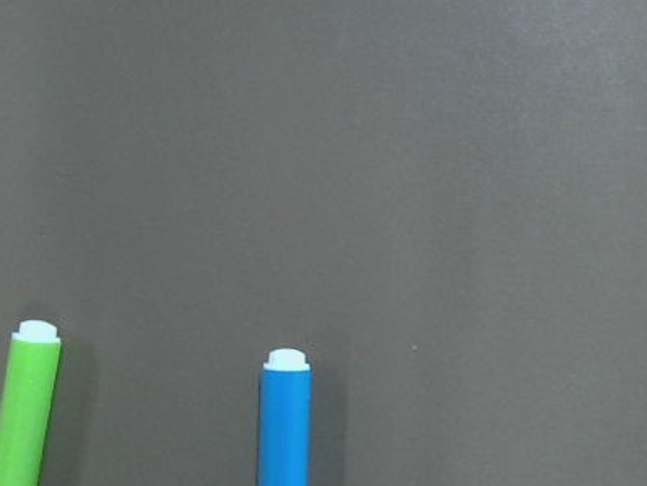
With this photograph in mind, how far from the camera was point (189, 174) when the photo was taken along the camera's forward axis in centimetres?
26.5

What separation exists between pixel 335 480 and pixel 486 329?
0.234 feet

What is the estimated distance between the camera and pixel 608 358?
24.5cm

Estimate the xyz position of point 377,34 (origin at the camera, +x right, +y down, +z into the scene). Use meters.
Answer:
(0.019, -0.073, 0.263)

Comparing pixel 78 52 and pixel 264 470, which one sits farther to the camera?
pixel 78 52

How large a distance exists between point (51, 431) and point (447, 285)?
144 millimetres

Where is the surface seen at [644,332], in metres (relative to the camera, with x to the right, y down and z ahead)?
(0.107, 0.030, 0.245)

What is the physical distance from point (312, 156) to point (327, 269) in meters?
0.039

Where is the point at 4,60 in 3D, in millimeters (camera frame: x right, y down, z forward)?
(-114, -65, 276)

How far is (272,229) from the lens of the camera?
0.854 ft

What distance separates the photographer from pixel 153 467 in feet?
0.844

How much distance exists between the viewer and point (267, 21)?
267mm

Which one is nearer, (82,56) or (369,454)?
(369,454)

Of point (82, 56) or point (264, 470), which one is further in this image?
point (82, 56)

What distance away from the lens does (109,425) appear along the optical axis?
0.260 meters

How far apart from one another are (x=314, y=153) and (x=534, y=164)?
0.249ft

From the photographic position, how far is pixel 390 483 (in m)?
0.249

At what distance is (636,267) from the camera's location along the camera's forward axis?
0.811 ft

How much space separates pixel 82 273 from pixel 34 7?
0.324ft

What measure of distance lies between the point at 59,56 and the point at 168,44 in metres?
0.040

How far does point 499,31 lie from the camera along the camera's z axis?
10.18 inches
